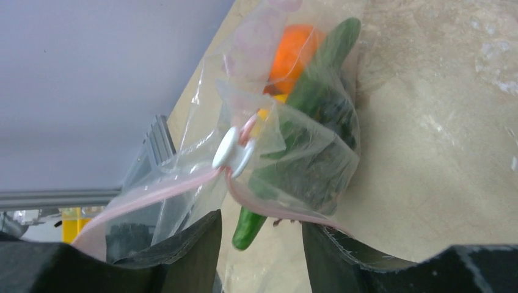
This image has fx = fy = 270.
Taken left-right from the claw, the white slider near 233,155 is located 1.1 centimeters to the left.
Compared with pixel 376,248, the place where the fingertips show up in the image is higher.
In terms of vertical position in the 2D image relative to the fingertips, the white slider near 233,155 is further up.
